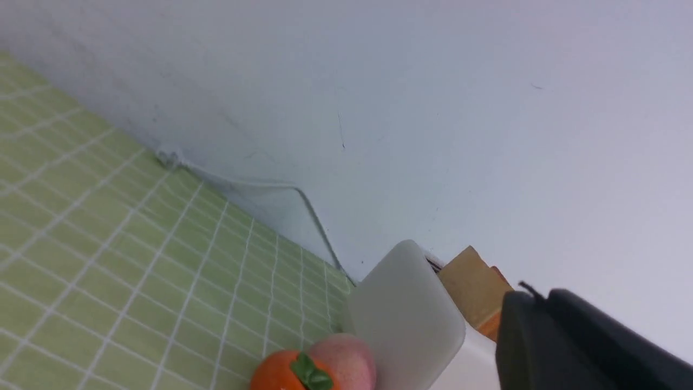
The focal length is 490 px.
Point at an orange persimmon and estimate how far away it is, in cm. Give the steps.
Location: (289, 371)
Edge pixels: (255, 370), (329, 370)
Size in the image = 329 - 255 = 74 px
Physical size ≈ 6.6 cm
Distance = focal length · physical size / size in the image = 490 · 6.6 / 74 = 43.7 cm
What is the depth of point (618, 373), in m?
0.09
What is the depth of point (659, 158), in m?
0.79
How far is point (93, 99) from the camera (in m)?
0.70
